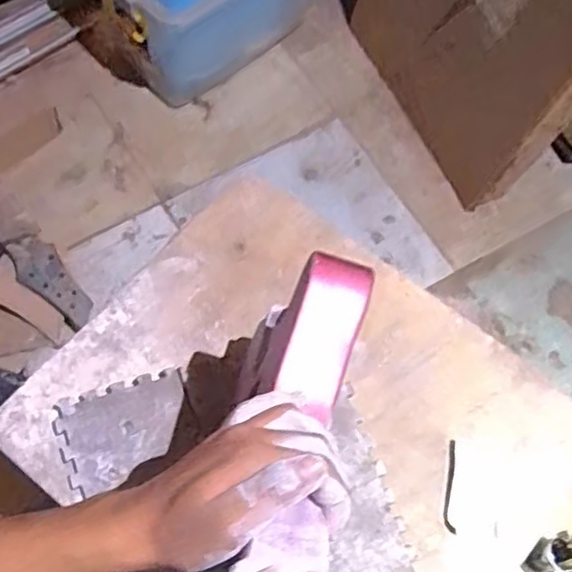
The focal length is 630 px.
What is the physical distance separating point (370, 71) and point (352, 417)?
0.900 m

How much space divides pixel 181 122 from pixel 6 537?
3.650 ft

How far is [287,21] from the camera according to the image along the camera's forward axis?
1.380 metres

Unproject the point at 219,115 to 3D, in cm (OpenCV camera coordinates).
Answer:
(-14.7, -31.6, 134.3)

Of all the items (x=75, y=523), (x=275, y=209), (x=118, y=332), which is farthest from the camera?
(x=275, y=209)

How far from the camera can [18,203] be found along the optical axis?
1.106 m

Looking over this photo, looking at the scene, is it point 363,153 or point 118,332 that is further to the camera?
point 363,153

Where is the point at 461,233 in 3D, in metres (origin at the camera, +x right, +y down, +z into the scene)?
(0.305, -0.077, 1.293)

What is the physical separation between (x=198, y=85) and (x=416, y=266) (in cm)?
55.8

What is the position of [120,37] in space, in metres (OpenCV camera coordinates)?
(-0.327, -0.450, 1.285)

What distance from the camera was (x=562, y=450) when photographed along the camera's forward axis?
693 mm

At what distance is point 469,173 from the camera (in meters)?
1.276

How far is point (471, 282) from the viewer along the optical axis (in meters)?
1.239

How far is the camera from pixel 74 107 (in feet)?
4.232

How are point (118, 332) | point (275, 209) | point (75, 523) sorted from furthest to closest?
point (275, 209) → point (118, 332) → point (75, 523)

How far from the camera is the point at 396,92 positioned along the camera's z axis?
136.7cm

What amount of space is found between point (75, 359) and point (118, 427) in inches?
3.69

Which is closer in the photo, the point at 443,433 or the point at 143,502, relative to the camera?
the point at 143,502

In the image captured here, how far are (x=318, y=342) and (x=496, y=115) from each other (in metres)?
0.871

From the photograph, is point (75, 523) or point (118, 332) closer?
point (75, 523)

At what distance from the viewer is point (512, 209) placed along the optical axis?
4.411ft

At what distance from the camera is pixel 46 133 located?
1189 mm

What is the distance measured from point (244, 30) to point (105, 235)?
46.8 cm
